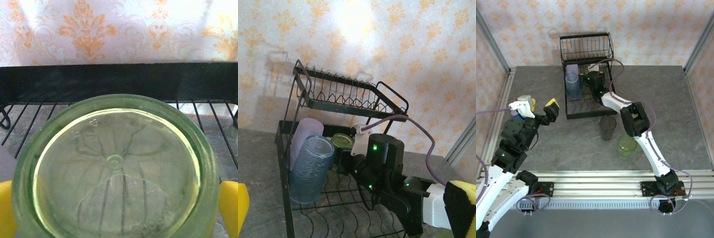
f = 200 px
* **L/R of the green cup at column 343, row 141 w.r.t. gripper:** left
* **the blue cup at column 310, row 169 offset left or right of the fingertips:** left by 7.3 cm
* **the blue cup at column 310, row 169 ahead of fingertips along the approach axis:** 23.3 cm
